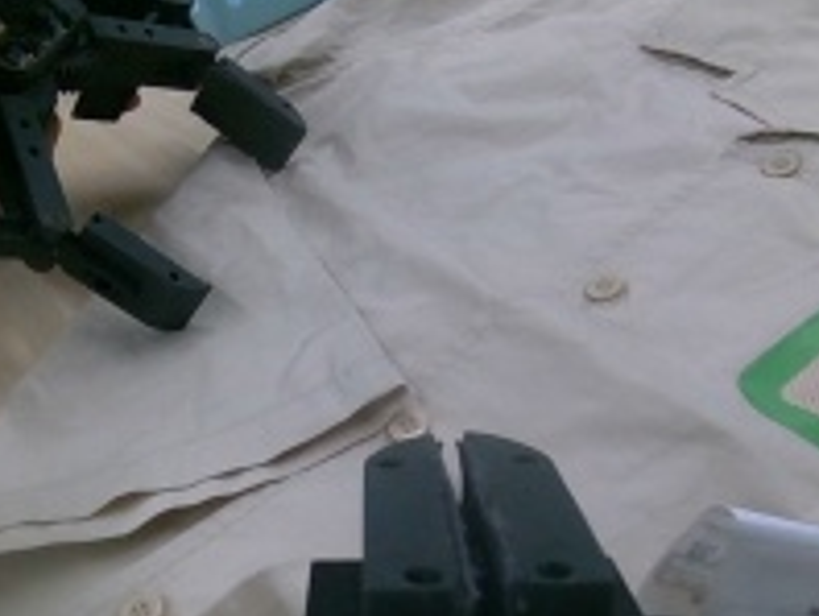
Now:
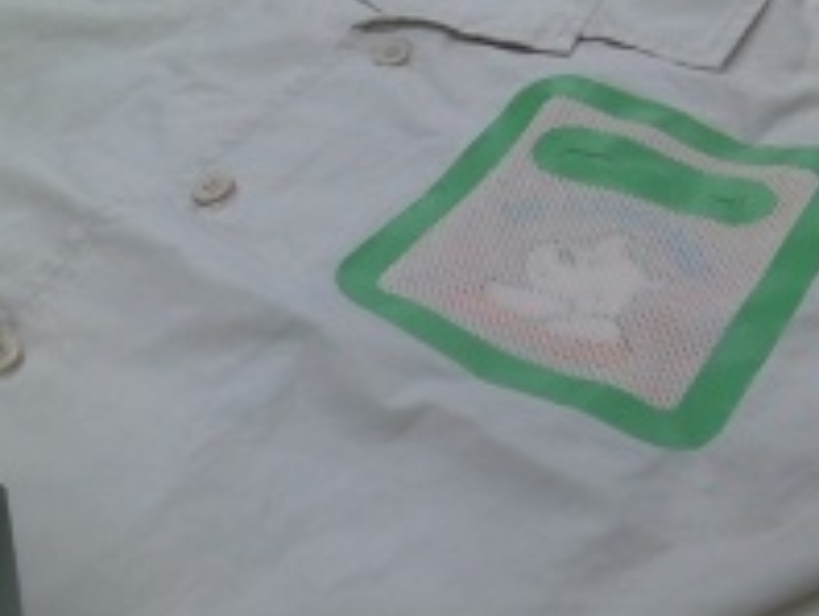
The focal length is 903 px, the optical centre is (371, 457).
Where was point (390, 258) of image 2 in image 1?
[793, 370]
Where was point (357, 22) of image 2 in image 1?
[742, 133]
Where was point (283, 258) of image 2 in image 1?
[681, 360]
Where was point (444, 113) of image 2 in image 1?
out of view
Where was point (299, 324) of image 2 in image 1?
[710, 429]
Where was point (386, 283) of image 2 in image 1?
[790, 395]
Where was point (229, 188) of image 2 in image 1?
[621, 288]
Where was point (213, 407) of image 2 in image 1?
[621, 499]
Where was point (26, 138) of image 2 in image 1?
[423, 227]
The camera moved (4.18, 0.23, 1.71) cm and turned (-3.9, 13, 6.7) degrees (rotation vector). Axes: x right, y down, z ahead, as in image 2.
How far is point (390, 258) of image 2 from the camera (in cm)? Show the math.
Same point in image 1: (793, 370)
Lens distortion: small
Corrected for the turn = (793, 370) rotated by (3.9, -13, -6.7) degrees = (552, 282)
Shift in x = 552 - 390 = 162 px
Pixels from centre = 552 - 371 = 181 px
Depth = (focal length * move right - pixels from centre * move ahead) / shift = (903 * 4.18 - 181 * 1.71) / 162 = (3774.54 - 309.51) / 162 = 3465.03 / 162 = 21.4 cm
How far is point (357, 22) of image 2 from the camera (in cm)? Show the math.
Same point in image 1: (742, 133)
Lens distortion: small
Corrected for the turn = (742, 133) rotated by (3.9, -13, -6.7) degrees = (485, 55)
Shift in x = 485 - 357 = 128 px
Pixels from centre = 485 - 371 = 114 px
Depth = (focal length * move right - pixels from centre * move ahead) / shift = (903 * 4.18 - 114 * 1.71) / 128 = (3774.54 - 194.94) / 128 = 3579.6 / 128 = 28.0 cm
